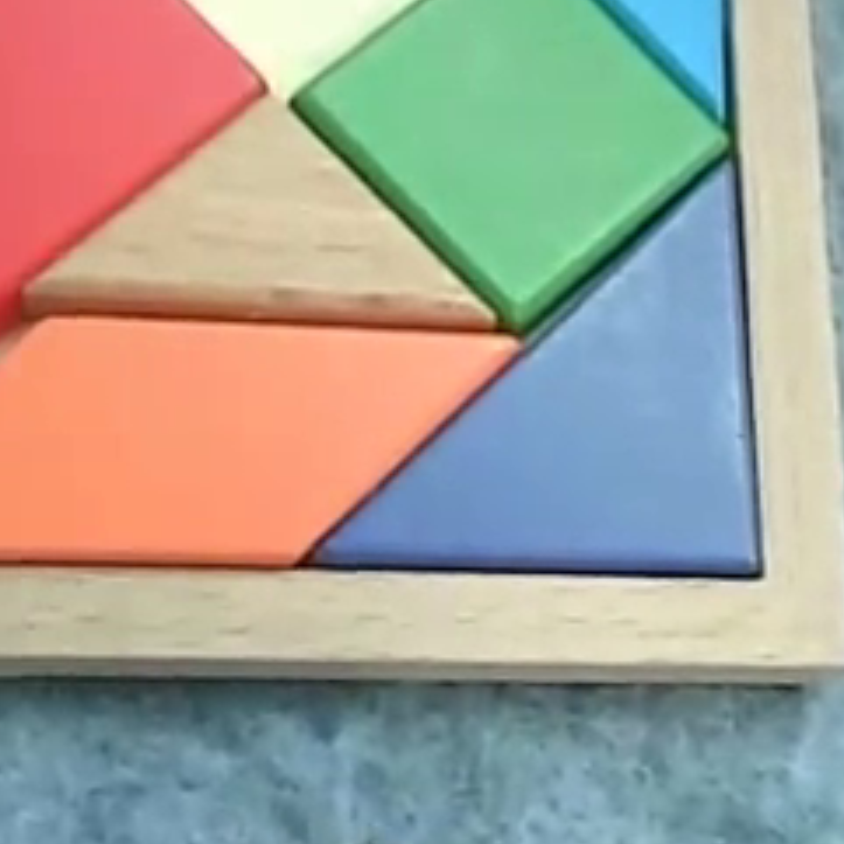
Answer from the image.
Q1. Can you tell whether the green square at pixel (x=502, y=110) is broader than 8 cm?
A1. No

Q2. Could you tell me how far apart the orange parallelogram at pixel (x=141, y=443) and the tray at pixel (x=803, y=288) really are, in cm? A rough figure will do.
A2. About 8 cm, straight-line.

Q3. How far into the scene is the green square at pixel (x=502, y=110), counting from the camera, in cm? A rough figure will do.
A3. Around 18 cm.

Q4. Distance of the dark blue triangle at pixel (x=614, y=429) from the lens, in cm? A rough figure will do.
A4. The camera is 17 cm from the dark blue triangle at pixel (x=614, y=429).

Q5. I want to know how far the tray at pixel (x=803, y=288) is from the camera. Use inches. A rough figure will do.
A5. Approximately 7 in.

